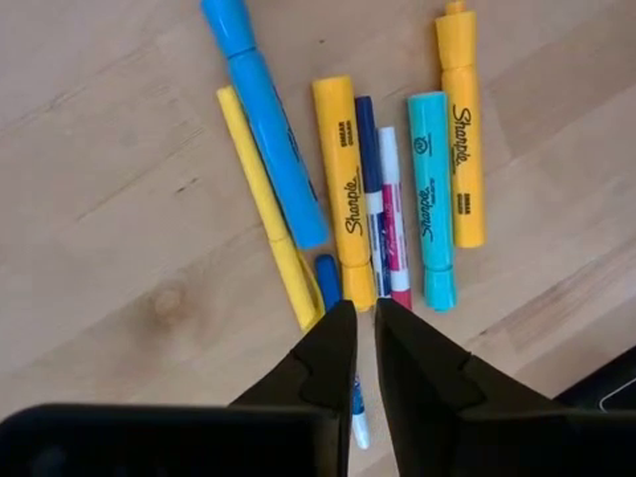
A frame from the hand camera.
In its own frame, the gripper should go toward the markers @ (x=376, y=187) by 2.3 centimetres right and 0.7 centimetres up.
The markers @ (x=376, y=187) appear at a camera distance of 21.8 centimetres.
